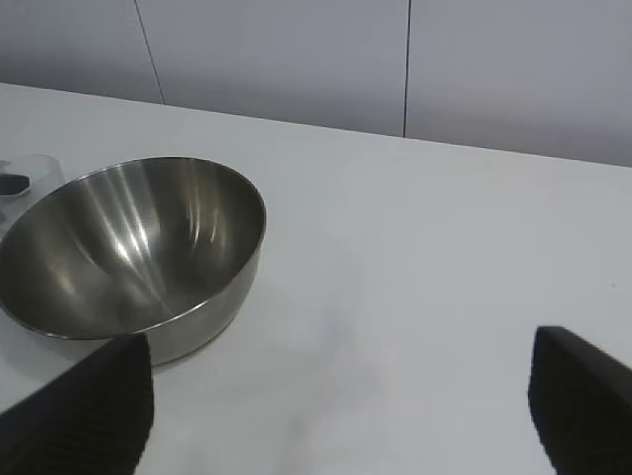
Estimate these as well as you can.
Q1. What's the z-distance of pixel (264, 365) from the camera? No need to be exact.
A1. Roughly 18in.

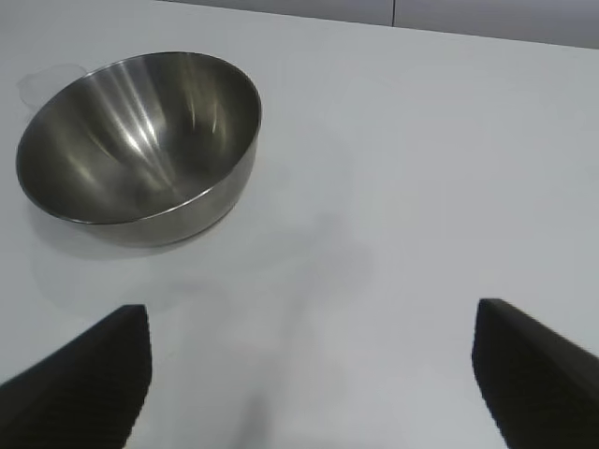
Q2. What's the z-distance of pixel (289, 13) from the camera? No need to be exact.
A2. Roughly 29in.

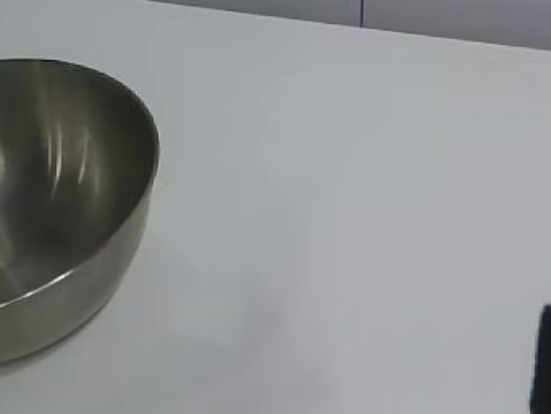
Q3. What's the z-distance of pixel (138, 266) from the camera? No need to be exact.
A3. Roughly 20in.

